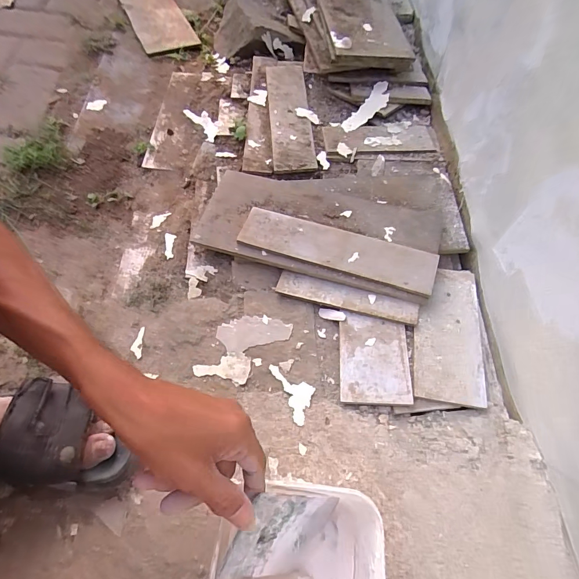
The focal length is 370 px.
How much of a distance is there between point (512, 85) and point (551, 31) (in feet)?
0.251

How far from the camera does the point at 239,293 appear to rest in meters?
0.555

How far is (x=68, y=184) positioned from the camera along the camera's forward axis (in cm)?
65.8

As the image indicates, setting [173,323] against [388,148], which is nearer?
[173,323]

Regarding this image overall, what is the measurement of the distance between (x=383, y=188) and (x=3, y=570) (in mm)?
660

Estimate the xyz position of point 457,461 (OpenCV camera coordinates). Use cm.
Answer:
(18.8, 19.3, 42.0)

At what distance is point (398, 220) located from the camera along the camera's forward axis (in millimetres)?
564

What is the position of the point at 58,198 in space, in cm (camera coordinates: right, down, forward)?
(-39.3, -15.5, 63.8)

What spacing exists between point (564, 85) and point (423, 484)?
1.503 ft

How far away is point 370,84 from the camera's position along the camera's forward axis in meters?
0.736

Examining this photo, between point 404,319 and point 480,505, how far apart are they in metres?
0.220

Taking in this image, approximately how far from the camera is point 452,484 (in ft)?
1.334

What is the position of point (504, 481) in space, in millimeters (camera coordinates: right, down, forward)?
(233, 207, 406)

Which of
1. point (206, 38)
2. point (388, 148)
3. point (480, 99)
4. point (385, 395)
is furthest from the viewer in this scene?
point (206, 38)

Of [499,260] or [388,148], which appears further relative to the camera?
[388,148]

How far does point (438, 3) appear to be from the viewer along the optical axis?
72.0cm

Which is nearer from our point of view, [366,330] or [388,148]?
[366,330]

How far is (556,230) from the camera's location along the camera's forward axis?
0.404 metres

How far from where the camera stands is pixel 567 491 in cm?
37.4

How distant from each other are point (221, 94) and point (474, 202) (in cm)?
54.5

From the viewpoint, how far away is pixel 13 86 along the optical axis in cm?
75.5

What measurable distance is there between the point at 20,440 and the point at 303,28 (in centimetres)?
87.4

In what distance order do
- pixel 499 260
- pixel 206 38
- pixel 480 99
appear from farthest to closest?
pixel 206 38 > pixel 480 99 > pixel 499 260
